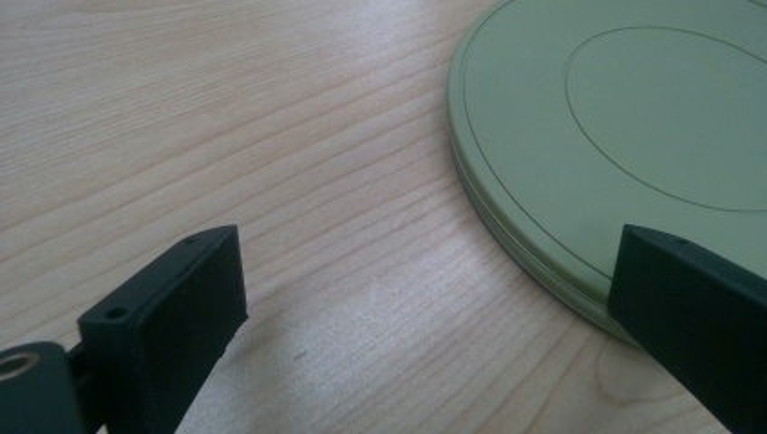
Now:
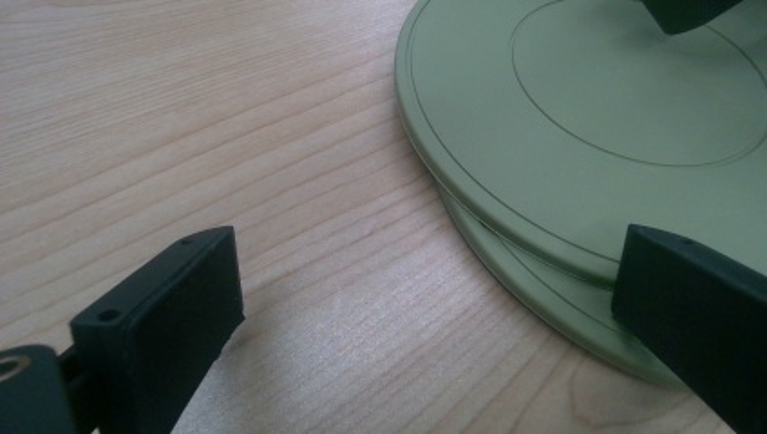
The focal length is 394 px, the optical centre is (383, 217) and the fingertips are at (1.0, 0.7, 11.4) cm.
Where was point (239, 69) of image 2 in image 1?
[266, 71]
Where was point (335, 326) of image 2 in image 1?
[372, 314]
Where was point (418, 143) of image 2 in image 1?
[456, 143]
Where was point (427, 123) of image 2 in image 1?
[469, 125]
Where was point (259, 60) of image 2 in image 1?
[284, 63]
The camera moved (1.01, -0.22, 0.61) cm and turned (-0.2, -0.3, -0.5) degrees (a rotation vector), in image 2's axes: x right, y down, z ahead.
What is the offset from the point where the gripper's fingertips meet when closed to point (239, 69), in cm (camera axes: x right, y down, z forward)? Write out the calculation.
Same point in image 1: (266, 71)
Lens distortion: small
Corrected for the turn = (266, 71) rotated by (0.2, 0.3, 0.5) degrees = (269, 69)
Disparity in x = 269 - 239 = 30 px
Pixels from centre = 269 - 383 = -114 px
Depth = (focal length * move right - pixels from centre * move ahead) / disparity = (394 * 1.01 - (-114) * 0.61) / 30 = (397.94 - (-69.54)) / 30 = 467.48 / 30 = 15.6 cm
Right of the camera = (x - centre x) * depth / focal length = (239 - 383) * 15.6 / 394 = -5.7 cm
Down from the camera = (y - centre y) * depth / focal length = (69 - 217) * 15.6 / 394 = -5.9 cm
From the fingertips = (right, down, depth) - fingertips = (-5.7, -5.9, 15.6) - (1.0, 0.7, 11.4) = (-6.7, -6.6, 4.2) cm
Between the fingers? no
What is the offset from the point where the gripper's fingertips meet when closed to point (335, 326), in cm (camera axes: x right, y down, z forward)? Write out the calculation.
Same point in image 1: (372, 314)
Lens distortion: small
Corrected for the turn = (372, 314) rotated by (0.2, 0.3, 0.5) degrees = (373, 312)
Disparity in x = 373 - 335 = 38 px
Pixels from centre = 373 - 383 = -10 px
Depth = (focal length * move right - pixels from centre * move ahead) / disparity = (394 * 1.01 - (-10) * 0.61) / 38 = (397.94 - (-6.1)) / 38 = 404.04 / 38 = 10.6 cm
Right of the camera = (x - centre x) * depth / focal length = (335 - 383) * 10.6 / 394 = -1.3 cm
Down from the camera = (y - centre y) * depth / focal length = (326 - 217) * 10.6 / 394 = 2.9 cm
From the fingertips = (right, down, depth) - fingertips = (-1.3, 2.9, 10.6) - (1.0, 0.7, 11.4) = (-2.3, 2.2, -0.8) cm
Between the fingers? no
